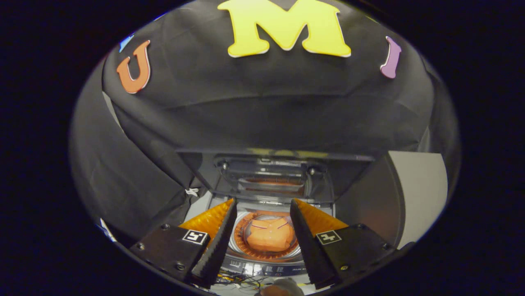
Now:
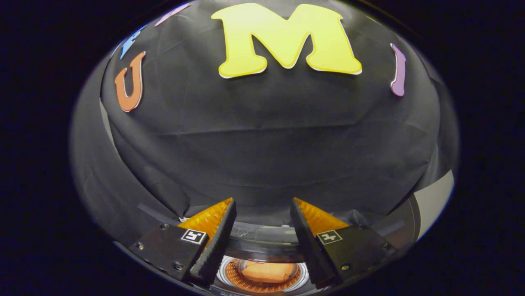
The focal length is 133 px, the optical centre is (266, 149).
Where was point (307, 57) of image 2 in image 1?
[302, 42]
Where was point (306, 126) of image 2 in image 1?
[301, 95]
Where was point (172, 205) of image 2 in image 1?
[179, 177]
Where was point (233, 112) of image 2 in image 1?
[240, 83]
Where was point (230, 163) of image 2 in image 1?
[236, 128]
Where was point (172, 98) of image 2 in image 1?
[182, 75]
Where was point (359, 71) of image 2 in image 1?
[348, 54]
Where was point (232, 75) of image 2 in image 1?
[240, 54]
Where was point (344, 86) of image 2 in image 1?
[335, 65]
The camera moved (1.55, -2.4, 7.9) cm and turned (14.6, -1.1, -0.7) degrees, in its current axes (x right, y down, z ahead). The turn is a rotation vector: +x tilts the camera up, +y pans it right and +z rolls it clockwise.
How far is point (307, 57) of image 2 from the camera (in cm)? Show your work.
In image 1: (302, 42)
Lens distortion: too large to triangulate
Estimated depth ≈ 23.0 cm
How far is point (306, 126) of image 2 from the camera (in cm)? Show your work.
In image 1: (301, 95)
Lens distortion: too large to triangulate
Estimated depth ≈ 35.4 cm
